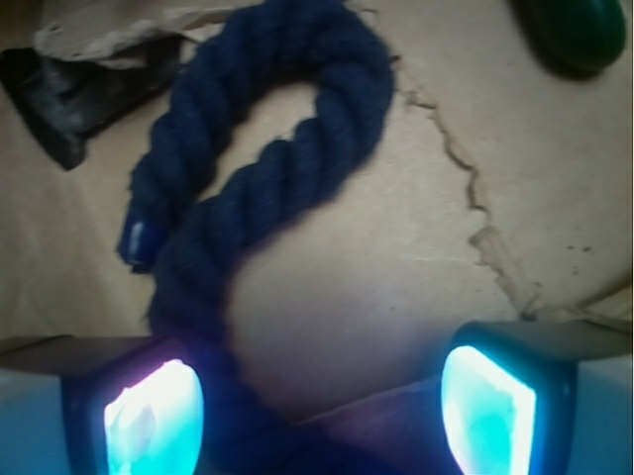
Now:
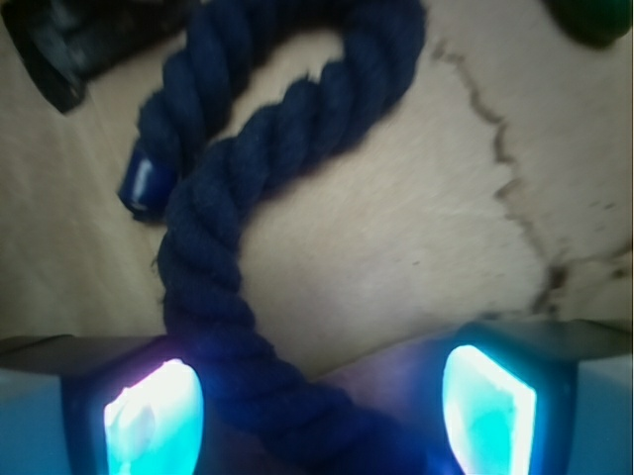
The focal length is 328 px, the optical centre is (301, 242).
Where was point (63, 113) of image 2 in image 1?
[66, 169]
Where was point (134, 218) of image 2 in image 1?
[132, 269]
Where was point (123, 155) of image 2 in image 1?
[121, 209]
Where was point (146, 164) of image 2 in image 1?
[138, 225]
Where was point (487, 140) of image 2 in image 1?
[461, 186]
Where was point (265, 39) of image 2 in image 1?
[244, 99]
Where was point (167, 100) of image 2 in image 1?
[155, 164]
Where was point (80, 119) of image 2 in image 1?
[82, 174]
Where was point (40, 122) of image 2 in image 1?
[44, 178]
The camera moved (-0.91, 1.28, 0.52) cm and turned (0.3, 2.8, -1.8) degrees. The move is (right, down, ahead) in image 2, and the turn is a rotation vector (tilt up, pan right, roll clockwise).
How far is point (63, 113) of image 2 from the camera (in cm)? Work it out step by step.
Match in image 1: (66, 169)
Lens distortion: too large to triangulate
Depth by eye ≈ 8.9 cm
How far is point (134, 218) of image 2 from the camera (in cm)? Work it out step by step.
Match in image 1: (132, 269)
Lens distortion: small
With the camera's turn undone = (132, 269) rotated by (-0.3, -2.8, 1.8) degrees = (110, 266)
Disparity in y = 266 - 218 = 48 px
Pixels from centre = 266 - 242 = 24 px
Depth = (focal length × move down - pixels from centre × move ahead) / disparity = (328 × 1.28 - 24 × 0.52) / 48 = (419.84 - 12.48) / 48 = 407.36 / 48 = 8.5 cm
